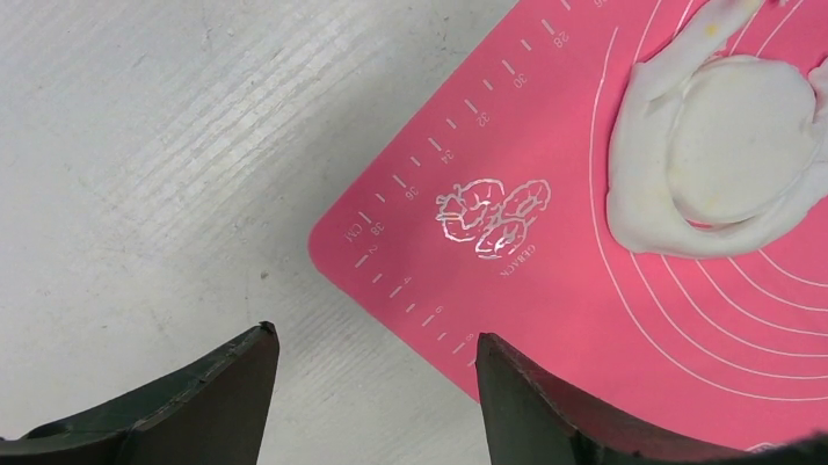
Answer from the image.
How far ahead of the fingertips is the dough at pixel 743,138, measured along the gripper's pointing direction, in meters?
Roughly 0.082 m

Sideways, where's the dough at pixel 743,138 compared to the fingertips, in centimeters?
13.8 cm to the right

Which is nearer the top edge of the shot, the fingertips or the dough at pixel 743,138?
The dough at pixel 743,138

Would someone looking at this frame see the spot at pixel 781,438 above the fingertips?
No

